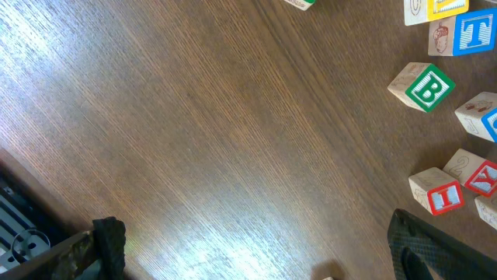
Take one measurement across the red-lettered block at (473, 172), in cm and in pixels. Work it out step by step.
True size ~ 3.1 cm
Edges: (466, 187), (481, 157)
Size in the image = sqrt((481 - 466)**2 + (187 - 157)**2) = 34 px
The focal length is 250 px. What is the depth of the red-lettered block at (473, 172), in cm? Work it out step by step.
Distance = focal length * true size / size in the image = 250 * 3.1 / 34 = 22.8 cm
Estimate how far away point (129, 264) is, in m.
0.321
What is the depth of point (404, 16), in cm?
22.0
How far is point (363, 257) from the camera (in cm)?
30.4
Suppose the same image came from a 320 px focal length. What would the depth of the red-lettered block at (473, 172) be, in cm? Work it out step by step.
Distance = focal length * true size / size in the image = 320 * 3.1 / 34 = 29.2 cm
